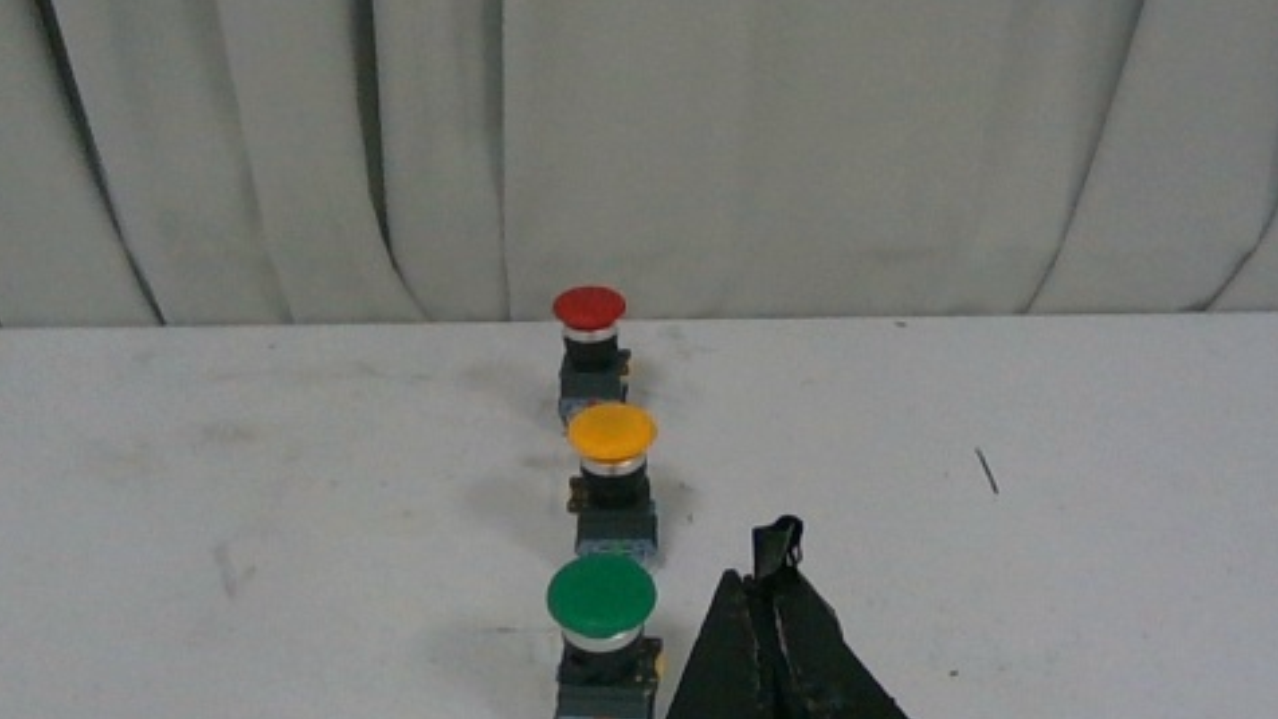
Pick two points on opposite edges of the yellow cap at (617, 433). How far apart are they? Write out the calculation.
True span ≈ 3.7 cm
Endpoints: (567, 433), (656, 433)
Apparent span = 656 - 567 = 89 px
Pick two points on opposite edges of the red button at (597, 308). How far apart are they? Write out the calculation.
True span ≈ 3.6 cm
Endpoints: (554, 308), (624, 308)
Apparent span = 624 - 554 = 70 px
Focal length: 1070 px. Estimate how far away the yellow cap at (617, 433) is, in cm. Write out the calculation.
Depth = focal length × true span / apparent span = 1070 × 3.7 / 89 = 44.5 cm
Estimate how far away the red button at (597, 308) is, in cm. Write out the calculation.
Depth = focal length × true span / apparent span = 1070 × 3.6 / 70 = 55.0 cm
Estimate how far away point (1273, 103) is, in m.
0.587
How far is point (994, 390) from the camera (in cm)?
61.4
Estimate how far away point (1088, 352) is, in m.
0.649
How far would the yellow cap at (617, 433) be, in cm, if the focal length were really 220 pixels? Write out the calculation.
Depth = focal length × true span / apparent span = 220 × 3.7 / 89 = 9.1 cm
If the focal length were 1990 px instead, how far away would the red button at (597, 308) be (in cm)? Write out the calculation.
Depth = focal length × true span / apparent span = 1990 × 3.6 / 70 = 102.3 cm
